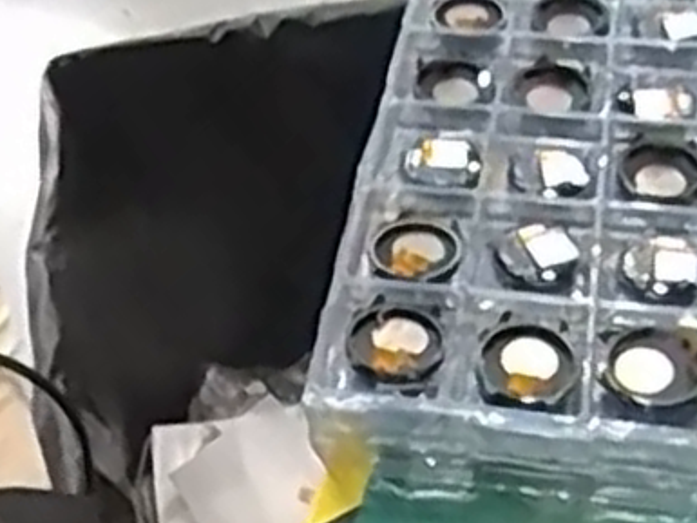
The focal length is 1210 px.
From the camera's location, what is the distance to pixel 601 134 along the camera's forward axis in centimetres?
66.1

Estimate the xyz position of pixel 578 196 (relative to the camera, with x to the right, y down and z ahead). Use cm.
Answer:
(11.8, -3.2, 62.1)

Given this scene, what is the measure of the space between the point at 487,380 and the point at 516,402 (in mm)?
17

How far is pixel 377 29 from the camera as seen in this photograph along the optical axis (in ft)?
4.154

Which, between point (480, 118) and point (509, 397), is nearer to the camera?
point (509, 397)

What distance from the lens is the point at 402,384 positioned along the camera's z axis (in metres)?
0.534

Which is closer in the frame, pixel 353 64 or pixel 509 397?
pixel 509 397

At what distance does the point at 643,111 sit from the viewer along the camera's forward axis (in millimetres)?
669

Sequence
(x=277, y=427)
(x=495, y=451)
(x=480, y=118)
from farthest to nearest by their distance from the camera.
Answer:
1. (x=277, y=427)
2. (x=480, y=118)
3. (x=495, y=451)

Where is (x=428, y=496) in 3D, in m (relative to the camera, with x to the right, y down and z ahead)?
(0.035, 0.104, 0.525)

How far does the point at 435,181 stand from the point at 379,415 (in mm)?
161

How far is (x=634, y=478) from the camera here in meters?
0.508

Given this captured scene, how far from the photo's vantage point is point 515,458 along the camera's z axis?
52.0 cm

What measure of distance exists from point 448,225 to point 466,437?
133mm

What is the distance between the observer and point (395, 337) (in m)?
0.554

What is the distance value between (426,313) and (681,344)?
115 mm

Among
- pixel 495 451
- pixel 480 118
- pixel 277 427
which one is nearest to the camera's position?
pixel 495 451

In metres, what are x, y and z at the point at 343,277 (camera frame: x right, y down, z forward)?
(-0.002, 0.009, 0.581)

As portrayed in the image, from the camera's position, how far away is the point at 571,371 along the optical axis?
0.536m

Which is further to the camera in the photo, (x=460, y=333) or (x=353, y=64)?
(x=353, y=64)

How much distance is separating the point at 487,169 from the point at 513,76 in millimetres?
78

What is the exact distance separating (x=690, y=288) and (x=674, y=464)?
3.95 inches

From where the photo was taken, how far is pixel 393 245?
1.972ft
